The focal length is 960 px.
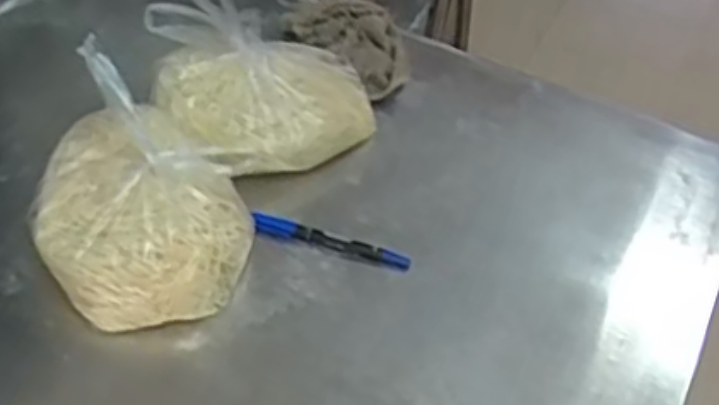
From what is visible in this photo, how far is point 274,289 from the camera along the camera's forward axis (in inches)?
30.56

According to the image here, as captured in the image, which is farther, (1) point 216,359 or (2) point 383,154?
(2) point 383,154

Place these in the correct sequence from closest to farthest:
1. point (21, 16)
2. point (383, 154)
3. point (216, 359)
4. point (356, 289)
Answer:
point (216, 359) < point (356, 289) < point (383, 154) < point (21, 16)

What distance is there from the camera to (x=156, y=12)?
0.812 meters

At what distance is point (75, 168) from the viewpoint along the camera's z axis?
2.477ft

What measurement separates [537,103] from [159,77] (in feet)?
1.266

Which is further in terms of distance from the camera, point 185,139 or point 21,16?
point 21,16

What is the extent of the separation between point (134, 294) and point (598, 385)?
361 mm

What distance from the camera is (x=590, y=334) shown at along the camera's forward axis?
0.781 metres

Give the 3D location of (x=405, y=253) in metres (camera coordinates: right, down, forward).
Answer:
(0.039, 0.044, 0.822)

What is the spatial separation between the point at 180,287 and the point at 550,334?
297 mm

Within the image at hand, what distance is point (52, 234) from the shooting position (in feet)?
2.430

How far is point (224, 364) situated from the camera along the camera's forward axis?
70.9 cm

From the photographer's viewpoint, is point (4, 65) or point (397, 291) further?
point (4, 65)

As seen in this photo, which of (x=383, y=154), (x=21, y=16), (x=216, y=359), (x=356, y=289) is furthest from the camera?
(x=21, y=16)

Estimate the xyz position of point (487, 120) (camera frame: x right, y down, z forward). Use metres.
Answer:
(0.129, -0.082, 0.967)

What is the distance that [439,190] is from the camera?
2.885 feet

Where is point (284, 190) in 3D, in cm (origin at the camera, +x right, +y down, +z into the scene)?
(-6.5, -1.0, 83.6)

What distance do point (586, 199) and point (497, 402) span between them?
0.855 ft

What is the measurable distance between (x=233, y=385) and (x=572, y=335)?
27.8cm

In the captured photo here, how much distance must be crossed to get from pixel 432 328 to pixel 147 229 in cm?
23.6

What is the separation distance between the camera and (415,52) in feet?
3.319

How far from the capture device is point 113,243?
72.1cm
